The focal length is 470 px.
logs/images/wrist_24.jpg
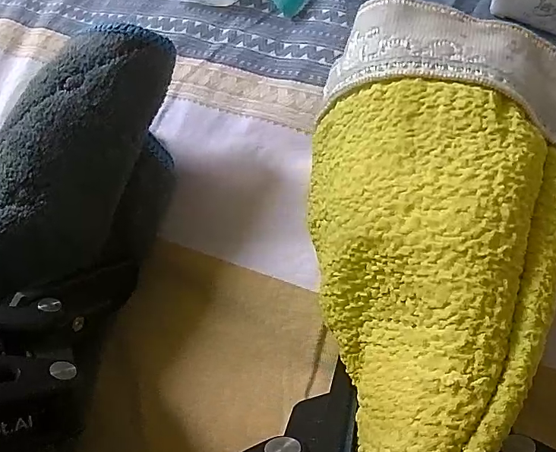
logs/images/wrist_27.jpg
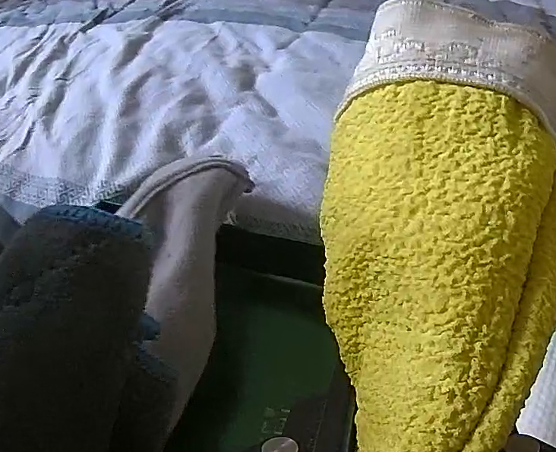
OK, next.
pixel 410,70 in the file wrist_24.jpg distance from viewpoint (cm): 8.9
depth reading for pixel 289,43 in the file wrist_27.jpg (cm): 49.7
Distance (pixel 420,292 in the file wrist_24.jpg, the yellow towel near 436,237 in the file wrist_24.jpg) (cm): 0.9
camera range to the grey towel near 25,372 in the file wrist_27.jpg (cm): 9.6
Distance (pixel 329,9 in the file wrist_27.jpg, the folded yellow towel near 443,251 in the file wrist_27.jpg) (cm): 59.4
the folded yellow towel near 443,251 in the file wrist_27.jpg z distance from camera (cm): 7.4
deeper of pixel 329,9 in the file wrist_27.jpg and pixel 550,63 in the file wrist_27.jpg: pixel 329,9 in the file wrist_27.jpg
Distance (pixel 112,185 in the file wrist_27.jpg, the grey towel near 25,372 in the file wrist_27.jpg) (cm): 24.4
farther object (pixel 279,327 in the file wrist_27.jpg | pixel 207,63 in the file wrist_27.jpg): pixel 207,63 in the file wrist_27.jpg
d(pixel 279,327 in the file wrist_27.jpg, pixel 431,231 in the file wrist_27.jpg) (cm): 17.0
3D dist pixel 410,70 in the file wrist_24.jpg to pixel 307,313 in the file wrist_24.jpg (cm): 6.6
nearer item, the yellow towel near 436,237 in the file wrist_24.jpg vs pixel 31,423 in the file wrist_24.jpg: yellow towel near 436,237 in the file wrist_24.jpg
